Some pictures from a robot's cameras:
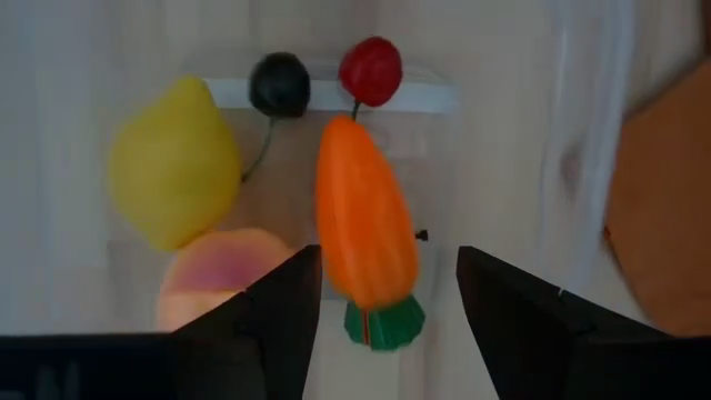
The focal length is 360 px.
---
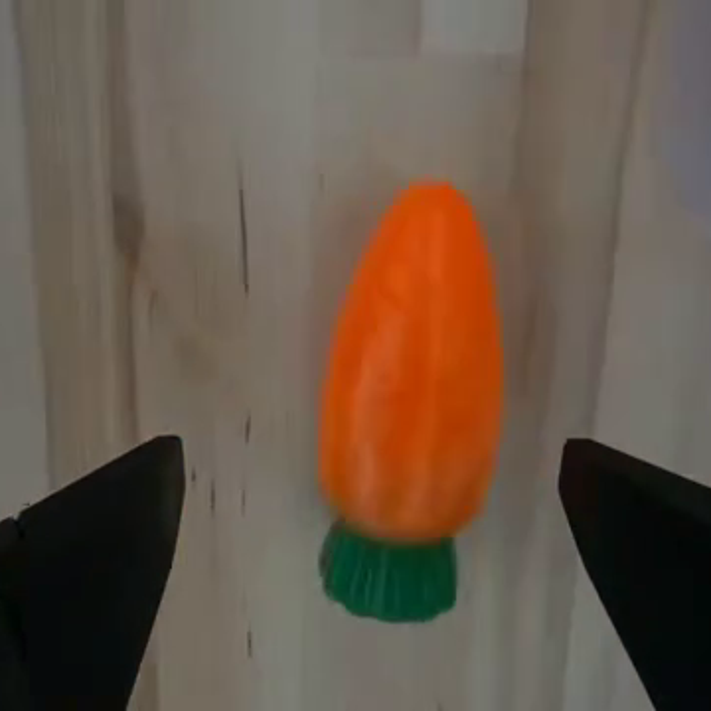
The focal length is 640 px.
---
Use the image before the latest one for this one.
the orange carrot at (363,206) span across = 32 mm
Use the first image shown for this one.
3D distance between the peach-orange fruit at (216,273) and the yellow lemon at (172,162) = 38 mm
